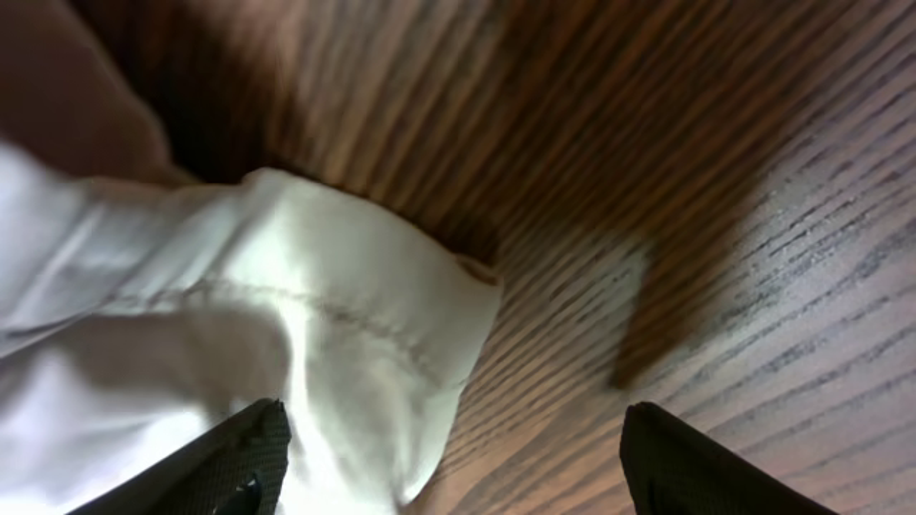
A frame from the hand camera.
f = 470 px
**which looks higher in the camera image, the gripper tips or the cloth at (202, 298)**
the cloth at (202, 298)

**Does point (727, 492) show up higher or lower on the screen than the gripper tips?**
lower

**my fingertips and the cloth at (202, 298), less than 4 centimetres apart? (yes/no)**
no

